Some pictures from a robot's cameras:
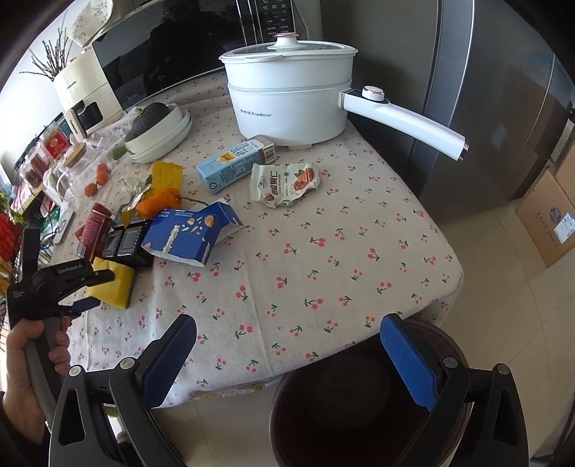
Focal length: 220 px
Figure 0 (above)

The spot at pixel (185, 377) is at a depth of 186 millimeters.
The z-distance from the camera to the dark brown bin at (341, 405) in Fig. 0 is 395 millimeters.
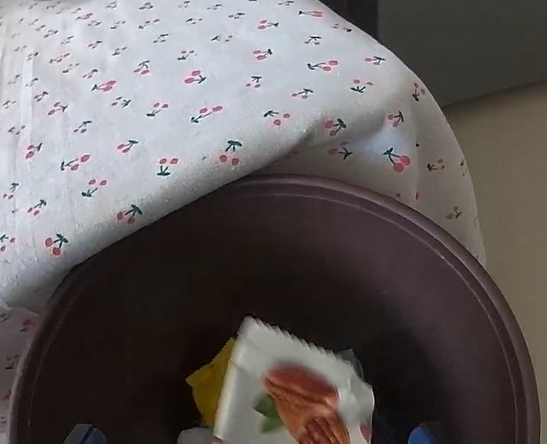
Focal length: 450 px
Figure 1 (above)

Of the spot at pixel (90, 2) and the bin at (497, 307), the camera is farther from the spot at pixel (90, 2).
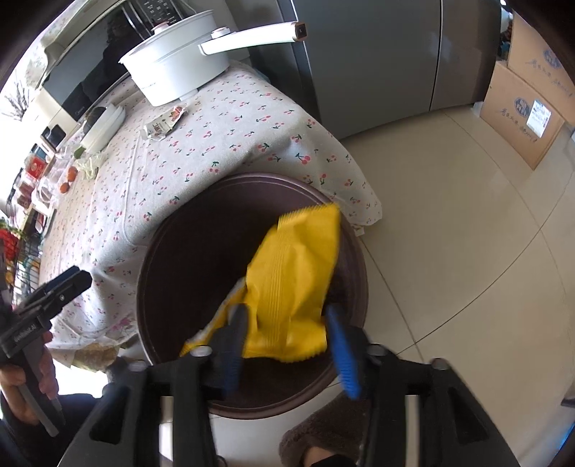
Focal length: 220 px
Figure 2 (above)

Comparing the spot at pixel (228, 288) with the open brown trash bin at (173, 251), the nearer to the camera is the open brown trash bin at (173, 251).
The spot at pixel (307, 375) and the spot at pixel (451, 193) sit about 559 millimeters from each other.
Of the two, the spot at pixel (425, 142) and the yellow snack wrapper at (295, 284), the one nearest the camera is the yellow snack wrapper at (295, 284).
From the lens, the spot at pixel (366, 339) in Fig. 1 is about 337 millimeters away.
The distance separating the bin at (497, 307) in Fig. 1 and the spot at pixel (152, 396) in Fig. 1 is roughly 249 millimeters.
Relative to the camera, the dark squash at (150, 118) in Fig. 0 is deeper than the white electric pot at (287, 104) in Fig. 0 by 61 millimeters.
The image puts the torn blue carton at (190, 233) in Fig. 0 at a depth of 224 millimeters.
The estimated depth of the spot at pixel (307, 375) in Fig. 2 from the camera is 176 millimeters.
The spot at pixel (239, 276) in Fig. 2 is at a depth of 409 millimeters.
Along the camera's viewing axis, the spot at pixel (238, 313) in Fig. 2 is 102 millimeters out.
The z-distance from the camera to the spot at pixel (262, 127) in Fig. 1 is 226 millimeters.
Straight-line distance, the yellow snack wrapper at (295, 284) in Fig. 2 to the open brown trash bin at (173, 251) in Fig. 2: 208 millimeters.
